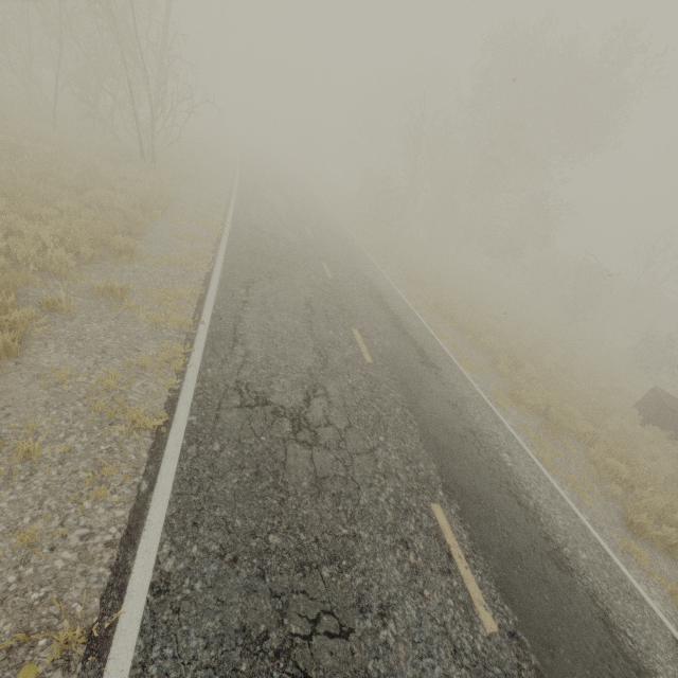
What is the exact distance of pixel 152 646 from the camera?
2658 mm

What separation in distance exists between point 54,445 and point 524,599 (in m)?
5.91

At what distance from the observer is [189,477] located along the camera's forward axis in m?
3.92

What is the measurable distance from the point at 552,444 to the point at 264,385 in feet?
25.4

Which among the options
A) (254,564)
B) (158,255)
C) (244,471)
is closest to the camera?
(254,564)

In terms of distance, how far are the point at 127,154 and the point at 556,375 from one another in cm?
1906

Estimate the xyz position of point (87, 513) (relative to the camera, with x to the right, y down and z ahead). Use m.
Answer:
(-2.49, 1.72, 3.35)

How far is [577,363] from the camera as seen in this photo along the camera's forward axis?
16391 millimetres

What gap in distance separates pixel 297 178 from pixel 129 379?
34.7 metres

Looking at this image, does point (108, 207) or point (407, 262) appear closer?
point (108, 207)

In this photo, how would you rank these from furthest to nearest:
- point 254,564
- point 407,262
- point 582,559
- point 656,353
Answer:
point 656,353 > point 407,262 > point 582,559 > point 254,564

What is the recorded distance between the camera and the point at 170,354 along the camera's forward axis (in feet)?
18.4

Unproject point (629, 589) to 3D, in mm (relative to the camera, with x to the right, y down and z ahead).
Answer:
(4550, 3920, 5305)

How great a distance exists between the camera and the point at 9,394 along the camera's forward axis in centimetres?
405

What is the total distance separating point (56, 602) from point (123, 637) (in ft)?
1.99

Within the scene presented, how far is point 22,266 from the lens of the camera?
6020mm

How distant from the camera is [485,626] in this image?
12.3ft

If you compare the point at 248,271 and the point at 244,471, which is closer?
the point at 244,471

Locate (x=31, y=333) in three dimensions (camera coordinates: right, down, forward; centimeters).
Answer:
(-448, -8, 494)

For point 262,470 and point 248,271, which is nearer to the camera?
point 262,470

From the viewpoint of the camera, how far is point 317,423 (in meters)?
5.43

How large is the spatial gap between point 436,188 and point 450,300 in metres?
17.2
